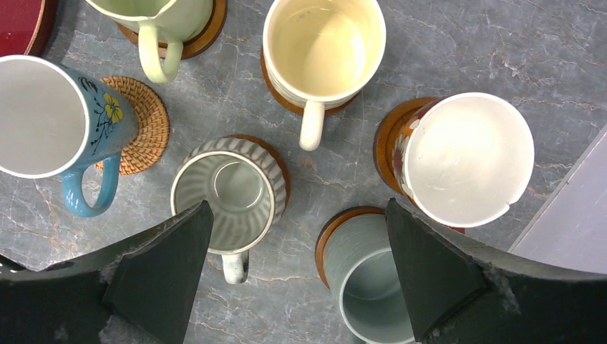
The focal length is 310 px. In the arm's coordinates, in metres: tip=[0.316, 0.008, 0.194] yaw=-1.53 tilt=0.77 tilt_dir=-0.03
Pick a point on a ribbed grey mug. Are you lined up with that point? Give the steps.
Ribbed grey mug: at (232, 173)
Where the gripper would land if lowered vertically: (288, 167)
Gap right in the image ≈ -0.058 m
Gap up in the image ≈ -0.005 m
Image right, in the arm's axes = (cos(yaw), sin(yaw)) = (cos(-1.53), sin(-1.53)) = (0.041, -0.999)
Image up, in the arm's axes = (-sin(yaw), cos(yaw)) = (0.999, 0.041)
Move = gap right × image right + gap up × image up = -0.058 × (0.041, -0.999) + (-0.005) × (0.999, 0.041) = (-0.007, 0.058) m
Target = tip + move = (0.316, 0.008) + (-0.007, 0.058) = (0.309, 0.066) m
Length of the move = √((-0.007)² + 0.058²) = 0.058 m
Lined up (within 0.02 m)? 0.058 ≥ 0.02, so no
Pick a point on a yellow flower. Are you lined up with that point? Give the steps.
Yellow flower: at (112, 105)
Where the gripper would land if lowered vertically: (288, 167)
Gap right in the image ≈ -0.139 m
Gap up in the image ≈ 0.059 m
Image right, in the arm's axes = (cos(yaw), sin(yaw)) = (cos(-1.53), sin(-1.53)) = (0.041, -0.999)
Image up, in the arm's axes = (-sin(yaw), cos(yaw)) = (0.999, 0.041)
Move = gap right × image right + gap up × image up = -0.139 × (0.041, -0.999) + 0.059 × (0.999, 0.041) = (0.053, 0.141) m
Target = tip + move = (0.316, 0.008) + (0.053, 0.141) = (0.369, 0.149) m
Length of the move = √(0.053² + 0.141²) = 0.151 m
Lined up (within 0.02 m)? 0.151 ≥ 0.02, so no
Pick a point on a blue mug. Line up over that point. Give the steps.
Blue mug: at (68, 118)
Where the gripper would land if lowered vertically: (288, 167)
Gap right in the image ≈ -0.202 m
Gap up in the image ≈ 0.051 m
Image right, in the arm's axes = (cos(yaw), sin(yaw)) = (cos(-1.53), sin(-1.53)) = (0.041, -0.999)
Image up, in the arm's axes = (-sin(yaw), cos(yaw)) = (0.999, 0.041)
Move = gap right × image right + gap up × image up = -0.202 × (0.041, -0.999) + 0.051 × (0.999, 0.041) = (0.043, 0.204) m
Target = tip + move = (0.316, 0.008) + (0.043, 0.204) = (0.359, 0.212) m
Length of the move = √(0.043² + 0.204²) = 0.208 m
Lined up before the move (within 0.02 m)? 0.208 ≥ 0.02, so no
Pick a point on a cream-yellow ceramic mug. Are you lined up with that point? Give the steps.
Cream-yellow ceramic mug: at (323, 39)
Where the gripper would land if lowered vertically: (288, 167)
Gap right in the image ≈ 0.034 m
Gap up in the image ≈ 0.128 m
Image right, in the arm's axes = (cos(yaw), sin(yaw)) = (cos(-1.53), sin(-1.53)) = (0.041, -0.999)
Image up, in the arm's axes = (-sin(yaw), cos(yaw)) = (0.999, 0.041)
Move = gap right × image right + gap up × image up = 0.034 × (0.041, -0.999) + 0.128 × (0.999, 0.041) = (0.129, -0.029) m
Target = tip + move = (0.316, 0.008) + (0.129, -0.029) = (0.445, -0.021) m
Length of the move = √(0.129² + (-0.029)²) = 0.132 m
Lined up (within 0.02 m)? 0.132 ≥ 0.02, so no
